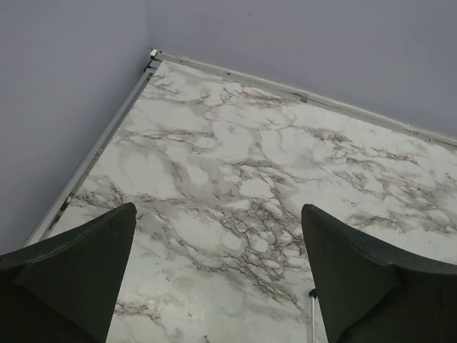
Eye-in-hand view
The depth of the lilac wall located at (72, 86) is 411 millimeters.
In camera coordinates, the marbled desk located at (235, 164) has a depth of 498 millimeters.
The 3D distance between the marbled desk located at (235, 164) and the lilac wall located at (72, 86) comes to 283 millimeters.
Looking at the spot at (46, 142) and the spot at (329, 34), the one further back is the spot at (329, 34).
The scene depth at the spot at (67, 181) is 445 millimeters.
